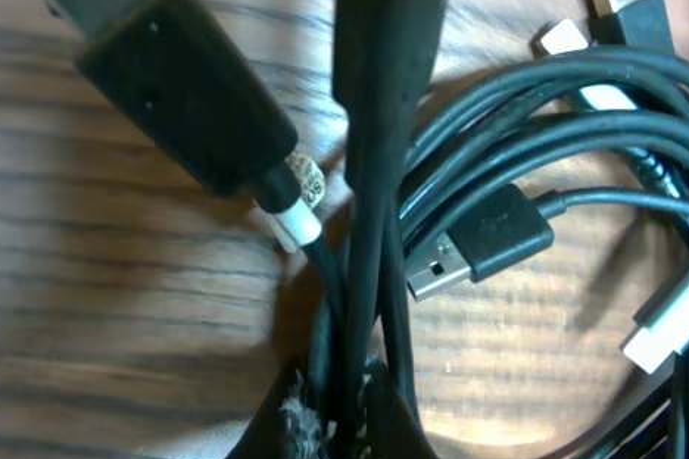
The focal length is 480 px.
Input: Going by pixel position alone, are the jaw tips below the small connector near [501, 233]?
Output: Yes.
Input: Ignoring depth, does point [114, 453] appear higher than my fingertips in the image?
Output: No.
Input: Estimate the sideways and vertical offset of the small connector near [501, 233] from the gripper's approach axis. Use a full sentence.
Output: To center the small connector near [501, 233] on the tool axis, the gripper moves 3.3 cm to the right and 2.5 cm up.
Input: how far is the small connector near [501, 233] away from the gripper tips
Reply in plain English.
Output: Straight-line range from the fingertips to the small connector near [501, 233]: 4.5 cm.
